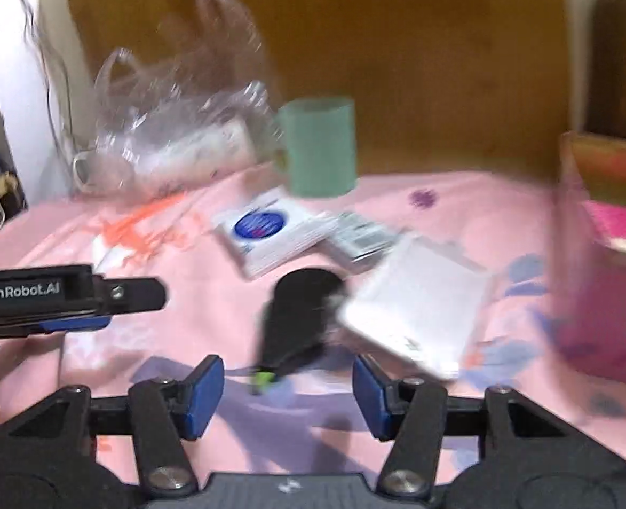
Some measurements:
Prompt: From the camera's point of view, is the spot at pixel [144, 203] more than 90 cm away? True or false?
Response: False.

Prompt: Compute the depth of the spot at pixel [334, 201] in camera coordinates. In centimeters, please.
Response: 42.0 cm.

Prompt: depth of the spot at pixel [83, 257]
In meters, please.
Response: 0.358 m.

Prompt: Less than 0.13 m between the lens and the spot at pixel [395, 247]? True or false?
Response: False.

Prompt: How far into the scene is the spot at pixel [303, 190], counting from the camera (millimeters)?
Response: 432 mm.

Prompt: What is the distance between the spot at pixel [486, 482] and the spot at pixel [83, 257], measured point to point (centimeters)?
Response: 40.4 cm.

